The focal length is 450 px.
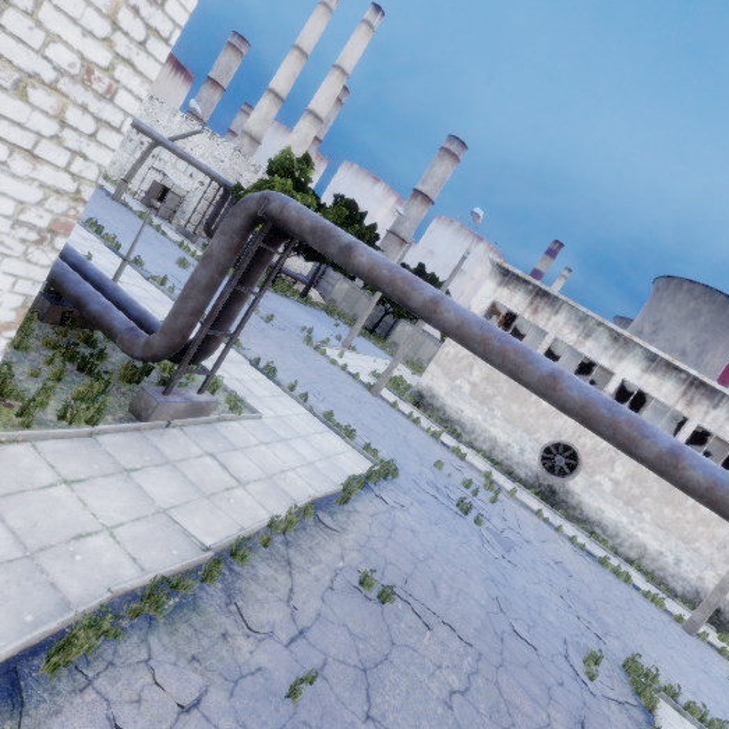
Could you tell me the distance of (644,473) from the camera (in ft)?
74.0

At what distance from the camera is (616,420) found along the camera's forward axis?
6.21m

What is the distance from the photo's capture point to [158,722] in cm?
467

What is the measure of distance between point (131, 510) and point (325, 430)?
8.16 meters

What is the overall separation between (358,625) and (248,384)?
8707mm

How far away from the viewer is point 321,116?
5502cm

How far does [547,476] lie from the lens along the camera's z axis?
2362 centimetres

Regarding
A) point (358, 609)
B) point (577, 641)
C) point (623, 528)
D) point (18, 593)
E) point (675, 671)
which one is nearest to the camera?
point (18, 593)

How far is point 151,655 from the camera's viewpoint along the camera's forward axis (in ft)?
17.4

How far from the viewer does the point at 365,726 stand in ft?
19.7

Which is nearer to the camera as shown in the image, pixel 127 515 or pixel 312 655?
pixel 312 655

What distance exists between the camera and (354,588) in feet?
27.5

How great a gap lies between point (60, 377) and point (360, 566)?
687 centimetres

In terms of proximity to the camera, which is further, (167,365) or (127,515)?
(167,365)

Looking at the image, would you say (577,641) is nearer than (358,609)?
No

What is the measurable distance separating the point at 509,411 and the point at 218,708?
22.4 m

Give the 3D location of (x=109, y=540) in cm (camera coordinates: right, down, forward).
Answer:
(-346, 238, 639)

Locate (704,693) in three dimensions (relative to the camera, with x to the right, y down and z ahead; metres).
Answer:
(10.42, 10.03, 13.33)

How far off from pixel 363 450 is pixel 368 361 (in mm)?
17948

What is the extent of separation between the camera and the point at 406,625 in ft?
27.2

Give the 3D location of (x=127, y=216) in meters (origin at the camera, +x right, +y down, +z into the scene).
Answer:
(-14.68, -9.27, 28.50)

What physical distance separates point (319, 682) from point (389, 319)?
4738cm

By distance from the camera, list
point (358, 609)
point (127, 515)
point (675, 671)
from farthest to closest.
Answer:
point (675, 671) → point (358, 609) → point (127, 515)
